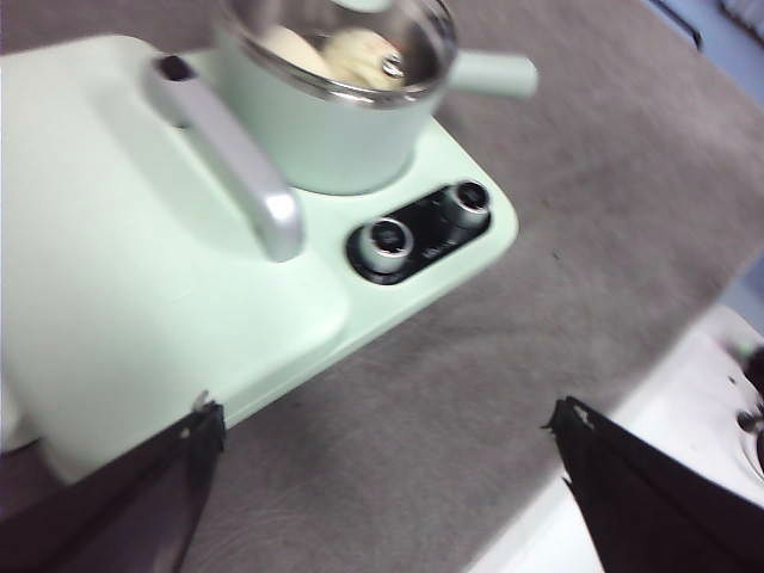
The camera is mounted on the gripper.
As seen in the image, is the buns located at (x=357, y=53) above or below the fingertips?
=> Above.
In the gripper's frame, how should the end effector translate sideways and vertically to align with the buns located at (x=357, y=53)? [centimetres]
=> 2.2 centimeters left; 8.9 centimeters up.
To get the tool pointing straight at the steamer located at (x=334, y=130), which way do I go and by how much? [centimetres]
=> 3.5 centimeters left; 4.5 centimeters up.
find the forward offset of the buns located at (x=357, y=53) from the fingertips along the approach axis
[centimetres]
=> ~26.4 centimeters.
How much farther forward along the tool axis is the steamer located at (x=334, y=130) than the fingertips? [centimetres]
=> ~23.7 centimeters.
